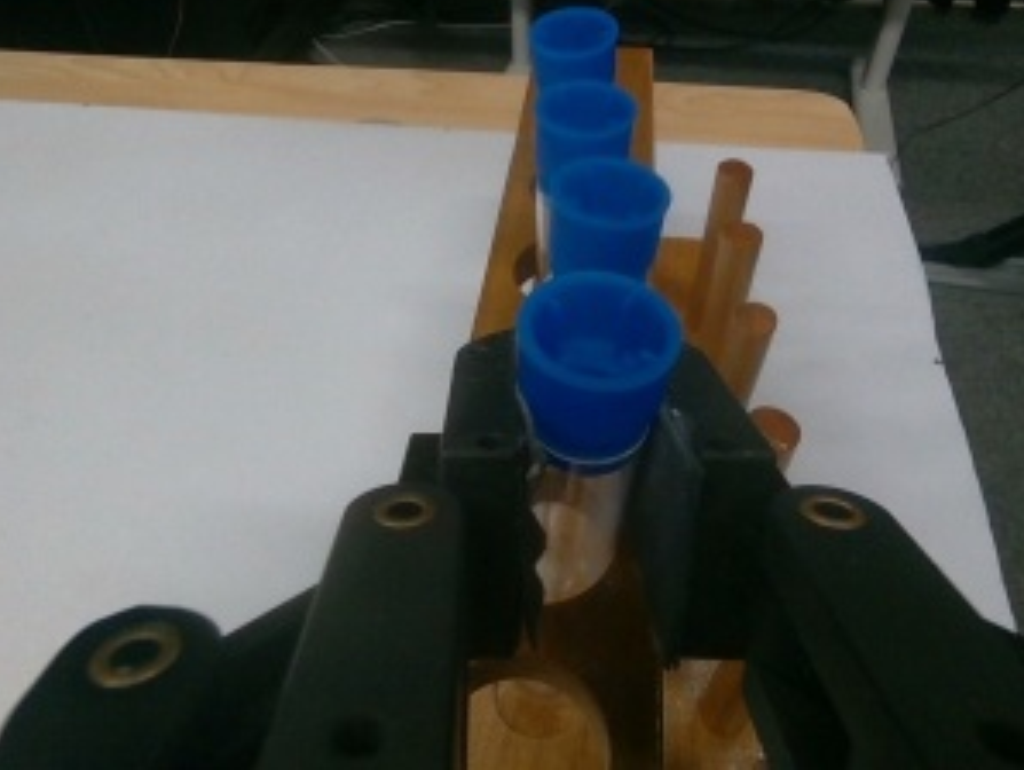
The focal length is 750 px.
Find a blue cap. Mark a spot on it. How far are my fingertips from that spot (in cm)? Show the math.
Where the fingertips would meet: pixel (559, 400), depth ≈ 11.2 cm
Blue cap: pixel (568, 390), depth ≈ 7.8 cm
Forward = object depth − fingertip depth = 7.8 − 11.2 = -3.4 cm
Right of the fingertips ≈ -0.2 cm
Down from the fingertips ≈ -0.3 cm
Total distance = √(forward² + right² + down²) = √((-3.4)² + (-0.2)² + (-0.3)²) = 3.4 cm
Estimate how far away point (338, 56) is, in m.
1.834
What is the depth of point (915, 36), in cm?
177.1
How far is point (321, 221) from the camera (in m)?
0.313
